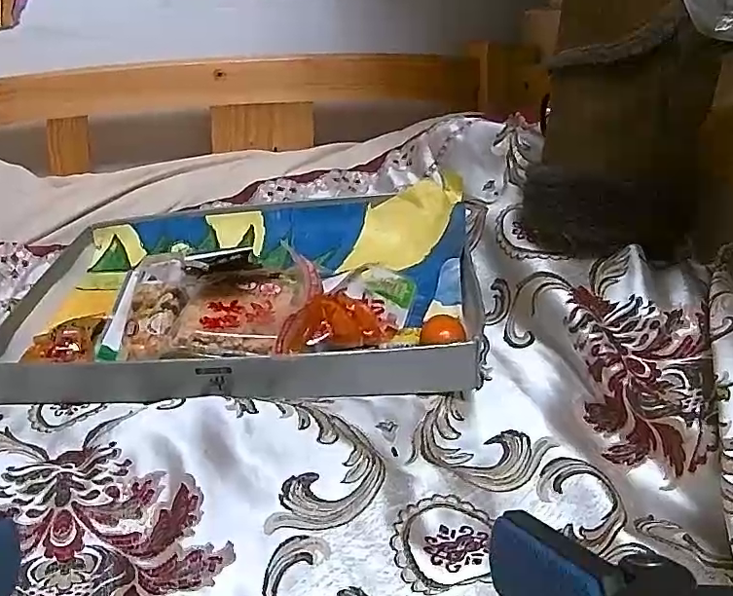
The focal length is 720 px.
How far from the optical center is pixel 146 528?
35.6 centimetres

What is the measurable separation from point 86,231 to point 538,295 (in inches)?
17.06

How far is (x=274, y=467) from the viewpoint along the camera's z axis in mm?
394

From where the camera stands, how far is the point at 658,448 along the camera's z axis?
0.388 m

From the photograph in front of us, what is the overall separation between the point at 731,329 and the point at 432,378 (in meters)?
0.190

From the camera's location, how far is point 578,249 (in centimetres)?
53.1

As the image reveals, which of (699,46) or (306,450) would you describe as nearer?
(306,450)

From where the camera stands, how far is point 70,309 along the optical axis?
0.602 meters

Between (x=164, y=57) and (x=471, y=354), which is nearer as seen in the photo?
(x=471, y=354)

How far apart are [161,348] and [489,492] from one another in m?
0.232

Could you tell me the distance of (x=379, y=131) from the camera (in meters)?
0.868

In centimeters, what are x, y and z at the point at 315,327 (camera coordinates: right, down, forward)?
(-3.3, 1.9, 47.5)

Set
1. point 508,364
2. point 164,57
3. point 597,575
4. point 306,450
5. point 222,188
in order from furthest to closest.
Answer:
point 164,57 > point 222,188 > point 508,364 > point 306,450 > point 597,575

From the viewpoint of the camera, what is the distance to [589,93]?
0.487 m

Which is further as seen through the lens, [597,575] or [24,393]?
[24,393]

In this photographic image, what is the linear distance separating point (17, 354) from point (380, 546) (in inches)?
13.54

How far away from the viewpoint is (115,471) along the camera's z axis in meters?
0.375

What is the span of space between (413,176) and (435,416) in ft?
1.106

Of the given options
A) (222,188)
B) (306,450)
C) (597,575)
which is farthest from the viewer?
(222,188)

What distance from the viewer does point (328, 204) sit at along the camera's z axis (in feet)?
2.183

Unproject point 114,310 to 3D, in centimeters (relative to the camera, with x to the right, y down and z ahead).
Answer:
(-19.5, 0.8, 54.4)

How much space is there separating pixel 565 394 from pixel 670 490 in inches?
4.14

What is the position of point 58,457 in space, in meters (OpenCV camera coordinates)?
(-0.188, 0.098, 0.412)
